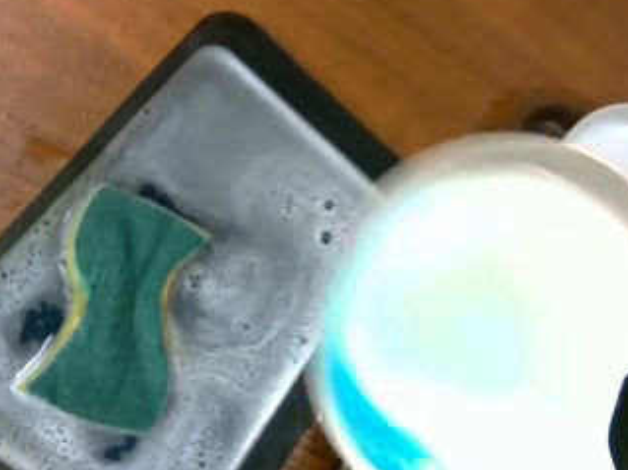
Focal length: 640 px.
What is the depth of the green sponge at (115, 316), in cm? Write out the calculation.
True span ≈ 11.9 cm
Edge pixels: (84, 420), (150, 204)
Apparent span = √((150 − 84)² + (420 − 204)²) = 226 px
Distance from the camera = focal length × true span ÷ apparent span = 640 × 11.9 ÷ 226 = 33.7 cm
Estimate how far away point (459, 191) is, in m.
0.273
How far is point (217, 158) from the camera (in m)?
0.386
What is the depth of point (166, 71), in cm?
38.6
